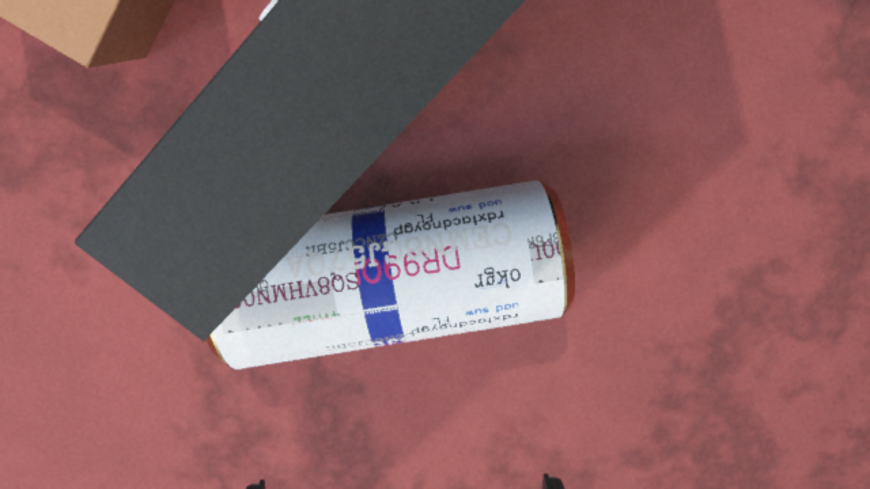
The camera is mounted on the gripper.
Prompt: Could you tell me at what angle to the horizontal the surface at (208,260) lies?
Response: 0 degrees

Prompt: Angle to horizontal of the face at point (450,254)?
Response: 28 degrees

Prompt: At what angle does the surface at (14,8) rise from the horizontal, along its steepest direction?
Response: 0 degrees

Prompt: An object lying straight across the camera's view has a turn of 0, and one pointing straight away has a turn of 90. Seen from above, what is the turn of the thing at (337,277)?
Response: 9 degrees

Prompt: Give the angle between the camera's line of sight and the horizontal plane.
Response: 71 degrees

